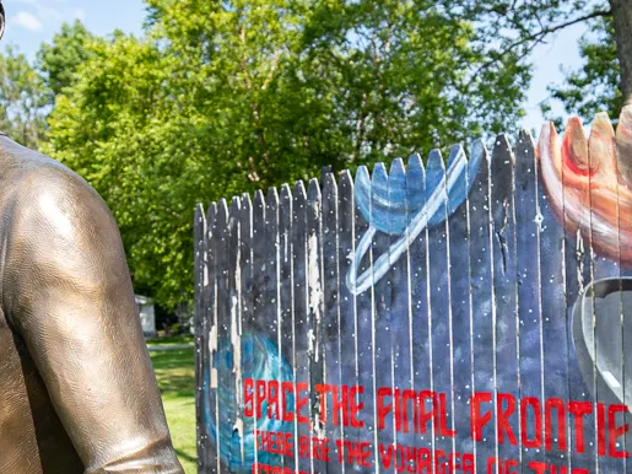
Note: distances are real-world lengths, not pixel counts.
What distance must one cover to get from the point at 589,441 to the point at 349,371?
144 centimetres

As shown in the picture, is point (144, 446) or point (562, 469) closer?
point (144, 446)

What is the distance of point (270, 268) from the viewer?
510 cm

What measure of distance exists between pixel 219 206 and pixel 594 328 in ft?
8.65

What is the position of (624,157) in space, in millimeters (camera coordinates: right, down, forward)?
(1263, -310, 3567)

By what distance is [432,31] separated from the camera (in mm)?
14368

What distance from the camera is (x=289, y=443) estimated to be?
487 centimetres

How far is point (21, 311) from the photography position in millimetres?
1420

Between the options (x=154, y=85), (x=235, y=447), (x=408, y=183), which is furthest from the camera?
(x=154, y=85)

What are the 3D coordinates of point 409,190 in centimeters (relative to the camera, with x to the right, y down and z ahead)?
(47, -22, 437)

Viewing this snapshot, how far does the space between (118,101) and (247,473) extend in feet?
65.8

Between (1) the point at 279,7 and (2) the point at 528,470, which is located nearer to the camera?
(2) the point at 528,470

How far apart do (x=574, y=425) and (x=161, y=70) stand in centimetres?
1907

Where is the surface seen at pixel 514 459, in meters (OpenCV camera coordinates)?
(0.92, 1.04, 3.82)

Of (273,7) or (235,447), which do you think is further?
(273,7)

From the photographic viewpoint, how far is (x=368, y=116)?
1911 centimetres

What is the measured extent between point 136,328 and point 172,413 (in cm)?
1432

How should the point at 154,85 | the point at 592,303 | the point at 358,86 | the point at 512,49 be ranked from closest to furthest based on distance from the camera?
the point at 592,303 < the point at 512,49 < the point at 358,86 < the point at 154,85

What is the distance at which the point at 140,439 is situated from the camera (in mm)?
1361

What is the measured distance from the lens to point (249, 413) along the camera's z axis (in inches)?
201

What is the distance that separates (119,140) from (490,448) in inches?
761

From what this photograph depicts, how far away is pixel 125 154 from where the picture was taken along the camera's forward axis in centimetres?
2208

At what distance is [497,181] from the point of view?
4.00m
